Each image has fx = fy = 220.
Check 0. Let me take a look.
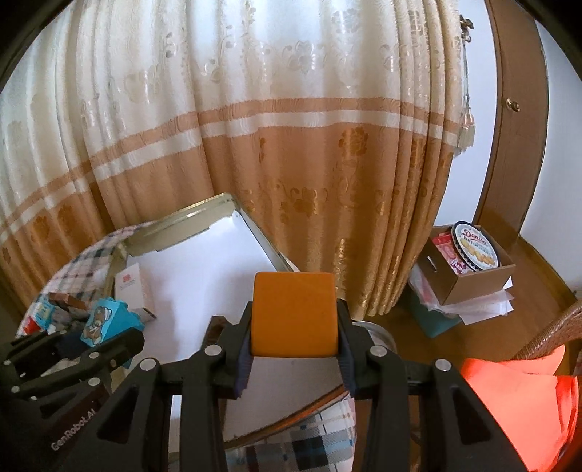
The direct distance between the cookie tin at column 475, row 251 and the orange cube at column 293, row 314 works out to 849 mm.
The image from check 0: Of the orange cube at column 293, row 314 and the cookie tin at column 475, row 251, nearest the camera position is the orange cube.
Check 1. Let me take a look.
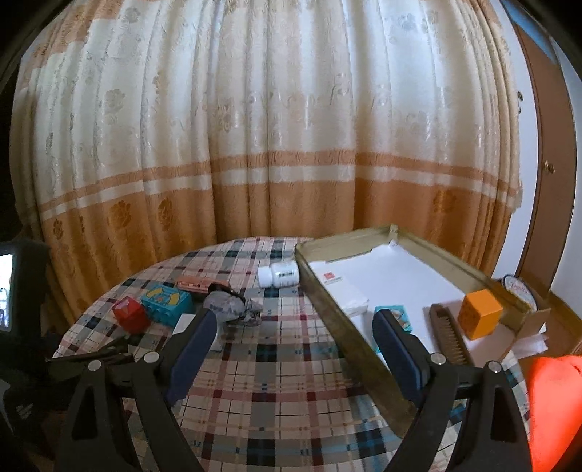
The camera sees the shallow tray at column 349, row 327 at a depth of 179 mm.
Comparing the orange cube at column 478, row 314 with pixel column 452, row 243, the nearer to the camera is the orange cube at column 478, row 314.
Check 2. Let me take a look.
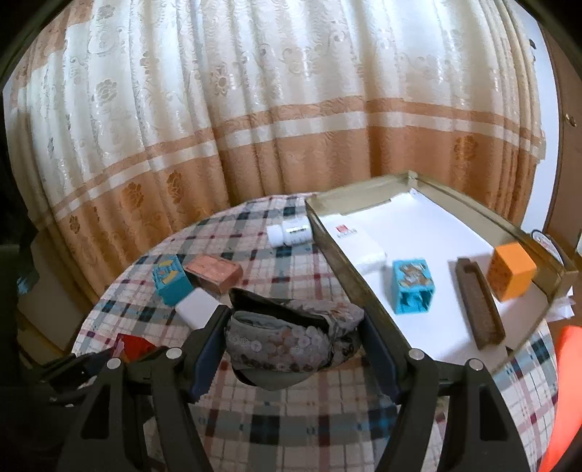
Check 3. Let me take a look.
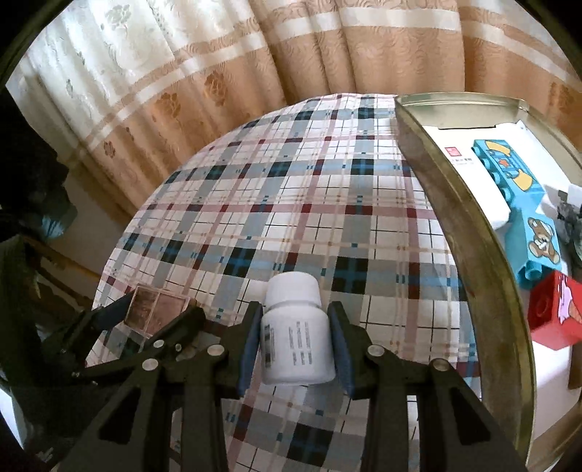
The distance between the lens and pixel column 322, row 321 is 98 mm.
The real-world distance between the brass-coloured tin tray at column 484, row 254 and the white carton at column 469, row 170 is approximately 66 mm.
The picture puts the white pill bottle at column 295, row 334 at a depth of 90 mm.
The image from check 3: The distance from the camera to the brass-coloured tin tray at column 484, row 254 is 79 mm.
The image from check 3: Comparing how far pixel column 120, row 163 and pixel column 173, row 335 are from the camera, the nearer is pixel column 173, row 335.
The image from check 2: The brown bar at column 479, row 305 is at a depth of 137 mm.
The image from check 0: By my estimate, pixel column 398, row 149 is 423 mm from the camera.
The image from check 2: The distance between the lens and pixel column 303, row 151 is 418 mm.
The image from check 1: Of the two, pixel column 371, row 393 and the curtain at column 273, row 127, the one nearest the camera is pixel column 371, row 393.
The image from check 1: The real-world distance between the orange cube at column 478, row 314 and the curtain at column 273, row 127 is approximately 461 mm.
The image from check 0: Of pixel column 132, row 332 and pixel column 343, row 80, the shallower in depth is pixel column 132, row 332.
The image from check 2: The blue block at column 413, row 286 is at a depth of 156 mm.
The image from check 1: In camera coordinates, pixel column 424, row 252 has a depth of 312 mm.
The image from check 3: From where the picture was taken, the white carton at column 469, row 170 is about 107 mm away.
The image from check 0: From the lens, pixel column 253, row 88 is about 339 mm away.
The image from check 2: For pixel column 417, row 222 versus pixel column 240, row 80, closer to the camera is pixel column 417, row 222.
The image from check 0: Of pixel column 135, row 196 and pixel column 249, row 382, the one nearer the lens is pixel column 249, row 382.
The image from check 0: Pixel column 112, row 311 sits 107 mm from the camera.
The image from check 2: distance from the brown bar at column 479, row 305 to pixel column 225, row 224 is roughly 371 mm
